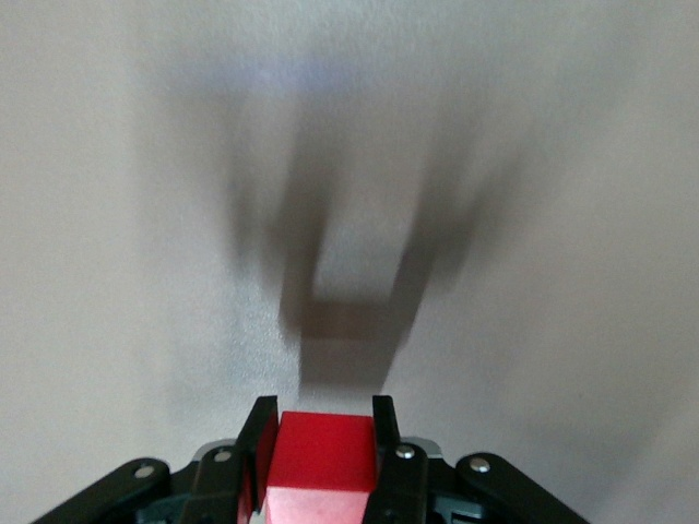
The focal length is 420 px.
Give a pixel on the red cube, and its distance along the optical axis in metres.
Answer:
[321, 465], 0.134 metres

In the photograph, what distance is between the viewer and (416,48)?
0.128 m

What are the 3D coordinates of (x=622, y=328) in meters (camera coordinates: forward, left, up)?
(0.175, -0.112, -0.027)

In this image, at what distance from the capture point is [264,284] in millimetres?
164

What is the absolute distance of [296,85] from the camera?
13.2cm

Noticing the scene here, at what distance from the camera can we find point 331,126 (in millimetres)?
138

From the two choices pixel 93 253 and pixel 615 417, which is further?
pixel 615 417

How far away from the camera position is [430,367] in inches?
7.19

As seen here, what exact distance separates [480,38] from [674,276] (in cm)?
12.0

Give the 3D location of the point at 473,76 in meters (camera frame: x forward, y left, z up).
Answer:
(0.131, -0.038, 0.058)

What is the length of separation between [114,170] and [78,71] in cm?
3.1

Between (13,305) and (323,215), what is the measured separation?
0.426 feet

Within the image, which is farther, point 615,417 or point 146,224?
point 615,417

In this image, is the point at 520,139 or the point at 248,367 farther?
the point at 248,367

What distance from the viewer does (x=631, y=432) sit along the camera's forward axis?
7.96 inches

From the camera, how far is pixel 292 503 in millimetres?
129

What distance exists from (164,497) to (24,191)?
0.376ft

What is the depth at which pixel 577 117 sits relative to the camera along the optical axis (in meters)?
0.137
